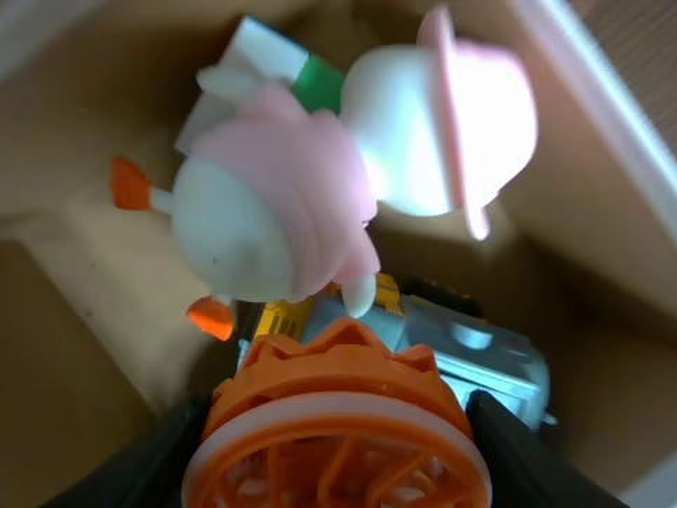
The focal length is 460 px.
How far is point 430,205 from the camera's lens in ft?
0.42

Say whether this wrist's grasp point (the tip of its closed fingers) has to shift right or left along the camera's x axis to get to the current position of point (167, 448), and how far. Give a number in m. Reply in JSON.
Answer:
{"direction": "left", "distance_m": 0.024}

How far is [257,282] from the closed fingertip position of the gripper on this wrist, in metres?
0.04

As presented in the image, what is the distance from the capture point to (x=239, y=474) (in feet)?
0.24

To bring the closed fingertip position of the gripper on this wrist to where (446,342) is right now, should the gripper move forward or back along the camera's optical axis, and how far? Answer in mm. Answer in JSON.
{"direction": "forward", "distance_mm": 45}

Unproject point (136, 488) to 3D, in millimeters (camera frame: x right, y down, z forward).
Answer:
(-27, 32, 61)

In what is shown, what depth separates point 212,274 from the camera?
0.381 ft

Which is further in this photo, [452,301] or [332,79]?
[452,301]

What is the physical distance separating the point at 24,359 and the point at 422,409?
0.487 feet

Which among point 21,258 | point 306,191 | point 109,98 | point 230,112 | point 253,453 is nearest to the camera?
point 253,453

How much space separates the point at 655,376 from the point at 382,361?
115mm

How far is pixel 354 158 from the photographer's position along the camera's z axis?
0.393ft

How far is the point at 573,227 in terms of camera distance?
0.15 m

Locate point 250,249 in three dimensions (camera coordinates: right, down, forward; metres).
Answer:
(-0.021, -0.001, 0.110)

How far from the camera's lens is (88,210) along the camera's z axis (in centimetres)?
20.1

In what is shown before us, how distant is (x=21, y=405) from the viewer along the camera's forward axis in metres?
0.14

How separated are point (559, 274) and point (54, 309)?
0.21m

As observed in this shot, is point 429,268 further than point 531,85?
Yes

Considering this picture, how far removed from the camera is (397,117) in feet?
0.38

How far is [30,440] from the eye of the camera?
0.14 m

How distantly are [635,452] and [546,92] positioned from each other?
0.10 meters

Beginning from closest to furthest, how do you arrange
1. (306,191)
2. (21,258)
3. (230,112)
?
(306,191) < (230,112) < (21,258)

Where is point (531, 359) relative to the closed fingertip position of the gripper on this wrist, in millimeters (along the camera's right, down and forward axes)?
(63, -1, 48)

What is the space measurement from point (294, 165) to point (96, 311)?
0.466ft

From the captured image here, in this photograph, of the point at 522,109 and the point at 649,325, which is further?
the point at 649,325

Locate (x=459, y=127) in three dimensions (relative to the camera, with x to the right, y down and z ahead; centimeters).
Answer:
(2.9, -3.0, 11.1)
